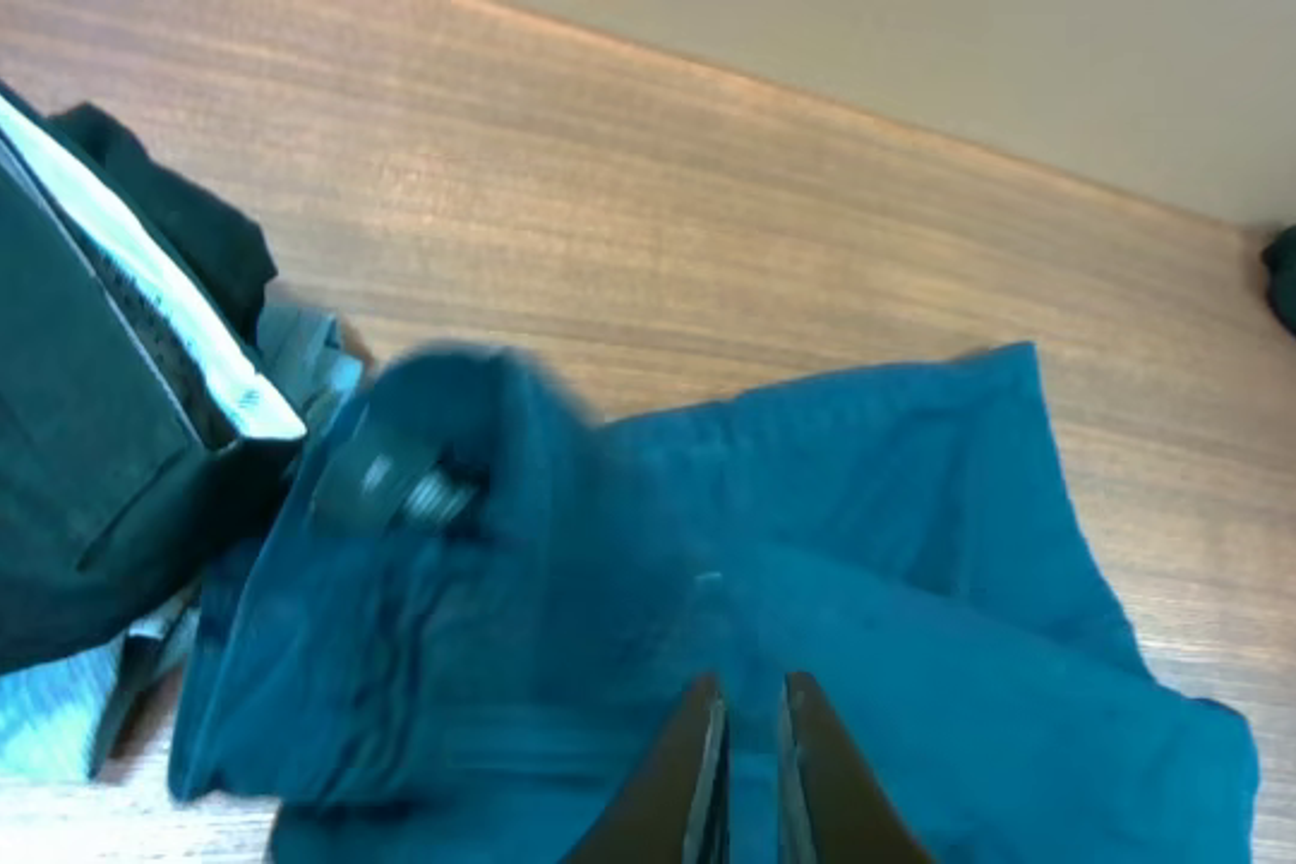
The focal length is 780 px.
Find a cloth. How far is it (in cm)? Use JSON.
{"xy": [819, 526], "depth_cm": 42.2}
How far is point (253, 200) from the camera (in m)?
0.394
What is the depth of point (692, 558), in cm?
38.6
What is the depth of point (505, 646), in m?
0.324
